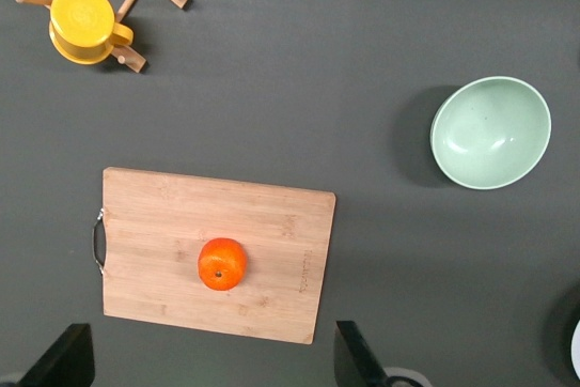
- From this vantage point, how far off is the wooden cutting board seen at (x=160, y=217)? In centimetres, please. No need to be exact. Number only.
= 61
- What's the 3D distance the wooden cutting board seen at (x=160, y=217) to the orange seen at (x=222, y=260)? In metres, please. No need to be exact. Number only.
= 0.12
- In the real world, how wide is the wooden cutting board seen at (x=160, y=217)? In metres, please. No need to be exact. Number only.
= 0.33
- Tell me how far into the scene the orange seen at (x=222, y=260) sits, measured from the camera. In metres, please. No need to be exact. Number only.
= 0.55
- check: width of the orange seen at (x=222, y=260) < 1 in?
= no
